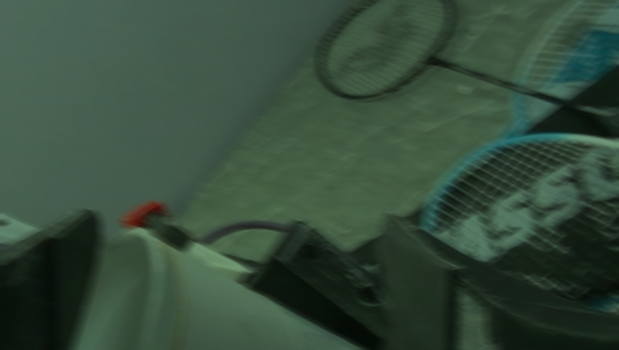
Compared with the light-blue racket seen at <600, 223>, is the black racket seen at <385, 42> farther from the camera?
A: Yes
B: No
A
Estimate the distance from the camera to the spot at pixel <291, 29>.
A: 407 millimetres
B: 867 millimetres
B
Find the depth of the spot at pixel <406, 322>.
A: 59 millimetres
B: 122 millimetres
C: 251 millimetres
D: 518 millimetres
B
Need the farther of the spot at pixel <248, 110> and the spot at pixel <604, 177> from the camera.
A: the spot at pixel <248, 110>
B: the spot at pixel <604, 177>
A
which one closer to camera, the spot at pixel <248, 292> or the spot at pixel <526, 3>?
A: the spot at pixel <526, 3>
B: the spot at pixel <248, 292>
B
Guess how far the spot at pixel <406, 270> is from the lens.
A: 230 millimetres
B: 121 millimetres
B
